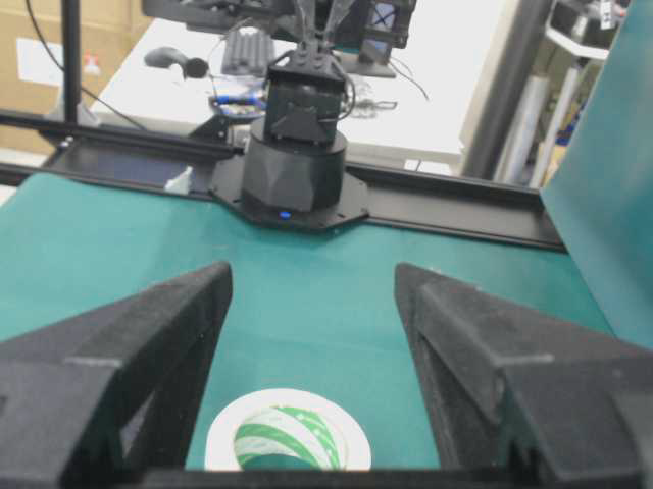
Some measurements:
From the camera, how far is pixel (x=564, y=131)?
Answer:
2727 mm.
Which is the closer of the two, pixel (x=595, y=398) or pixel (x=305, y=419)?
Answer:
Pixel (x=595, y=398).
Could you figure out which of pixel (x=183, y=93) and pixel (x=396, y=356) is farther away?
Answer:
Pixel (x=183, y=93).
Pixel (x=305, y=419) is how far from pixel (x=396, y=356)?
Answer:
167 mm.
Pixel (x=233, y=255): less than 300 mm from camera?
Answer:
No.
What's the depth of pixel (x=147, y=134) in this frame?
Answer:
978 mm.
